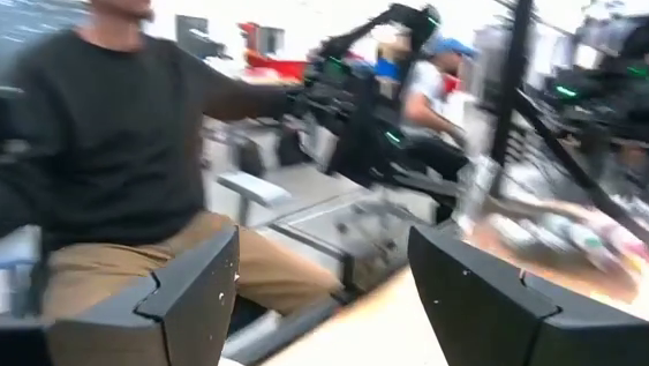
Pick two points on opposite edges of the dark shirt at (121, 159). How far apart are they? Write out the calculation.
True size ≈ 36.4 cm
Edge pixels: (119, 243), (124, 52)
Size in pixels = √((124 - 119)² + (243 - 52)²) = 191 px
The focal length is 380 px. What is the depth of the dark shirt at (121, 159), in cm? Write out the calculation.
Depth = focal length · true size / size in pixels = 380 · 36.4 / 191 = 72.4 cm
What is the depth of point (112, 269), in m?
0.679
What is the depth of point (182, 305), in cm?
6.5
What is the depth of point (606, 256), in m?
0.493
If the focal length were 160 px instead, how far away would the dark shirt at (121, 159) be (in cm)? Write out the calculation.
Depth = focal length · true size / size in pixels = 160 · 36.4 / 191 = 30.5 cm
